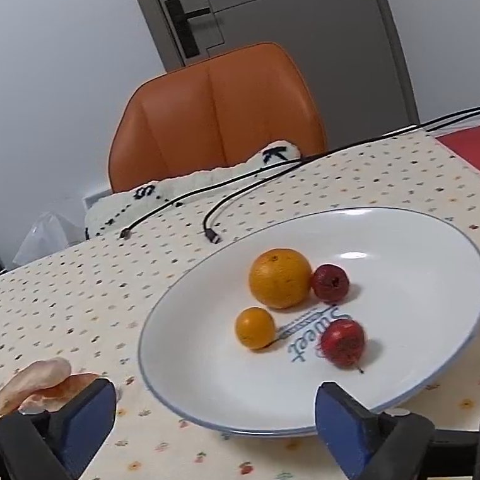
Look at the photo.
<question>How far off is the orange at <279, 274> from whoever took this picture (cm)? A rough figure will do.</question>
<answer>30 centimetres</answer>
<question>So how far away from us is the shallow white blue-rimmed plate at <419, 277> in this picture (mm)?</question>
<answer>278 millimetres</answer>
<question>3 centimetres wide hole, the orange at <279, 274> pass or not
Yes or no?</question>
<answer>no</answer>
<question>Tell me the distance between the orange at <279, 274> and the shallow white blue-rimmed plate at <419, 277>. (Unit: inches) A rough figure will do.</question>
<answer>4 inches</answer>
